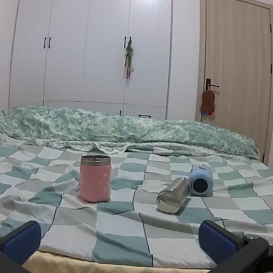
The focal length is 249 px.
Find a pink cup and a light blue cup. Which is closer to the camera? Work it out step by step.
Pink cup: at (95, 178), depth ~ 61.3 cm
Light blue cup: at (201, 180), depth ~ 71.4 cm
Depths: 61.3 < 71.4
Answer: pink cup
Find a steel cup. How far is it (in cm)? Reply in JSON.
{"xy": [173, 194], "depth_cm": 59.3}
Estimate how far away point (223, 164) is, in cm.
109.3
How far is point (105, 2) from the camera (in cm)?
221.6
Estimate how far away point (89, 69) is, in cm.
238.5
